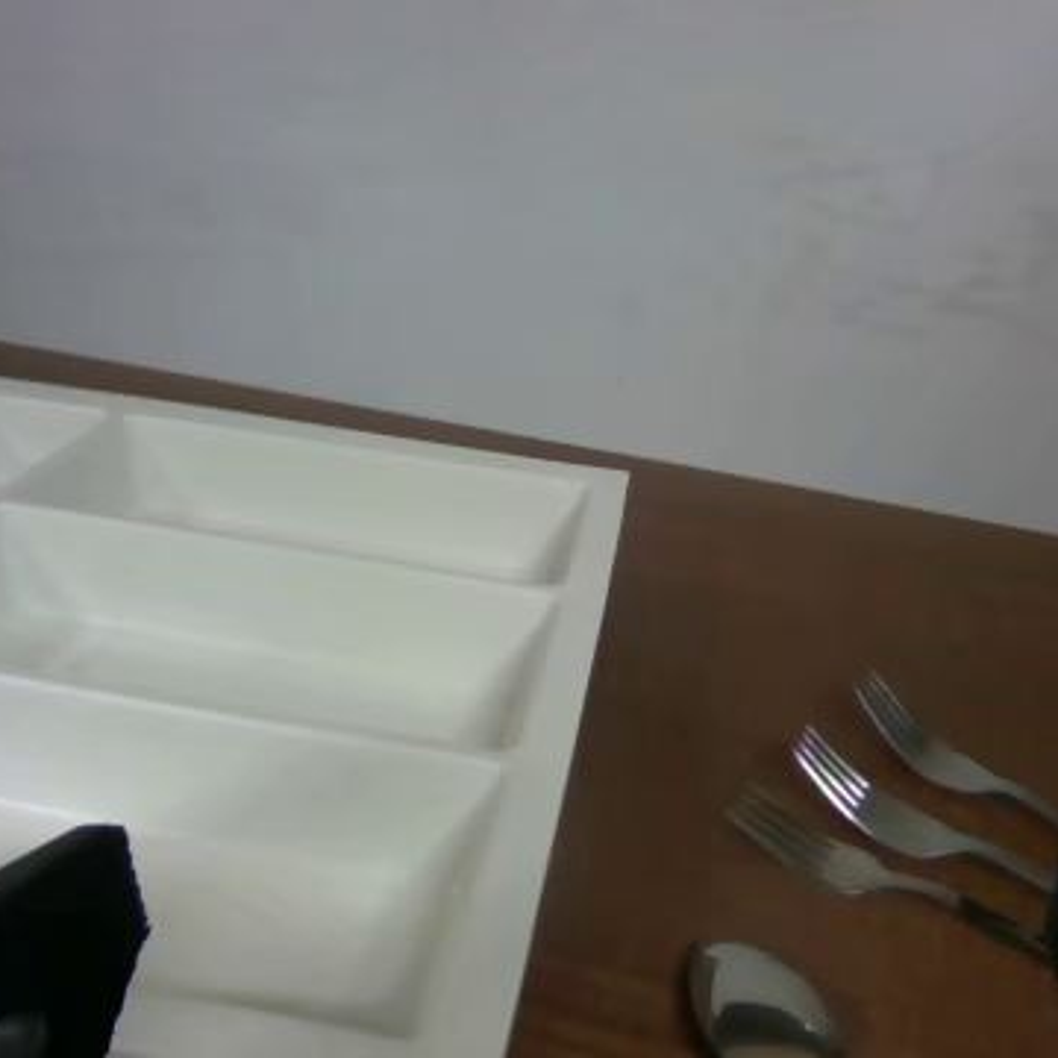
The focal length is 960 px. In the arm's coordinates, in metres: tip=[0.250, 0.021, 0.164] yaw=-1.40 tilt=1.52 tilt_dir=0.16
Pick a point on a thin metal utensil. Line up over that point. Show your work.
Thin metal utensil: at (824, 856)
Spot straight below the gripper: below the image
Offset right in the image ≈ 0.106 m
Offset up in the image ≈ 0.179 m
Image right, in the arm's axes = (cos(yaw), sin(yaw)) = (cos(-1.40), sin(-1.40)) = (0.170, -0.985)
Image up, in the arm's axes = (-sin(yaw), cos(yaw)) = (0.985, 0.170)
Move = offset right × image right + offset up × image up = 0.106 × (0.170, -0.985) + 0.179 × (0.985, 0.170) = (0.194, -0.074) m
Target = tip + move = (0.250, 0.021) + (0.194, -0.074) = (0.444, -0.053) m
Distance to move = √(0.194² + (-0.074)²) = 0.208 m
Lined up to begin with (within 0.02 m)? 0.208 ≥ 0.02, so no
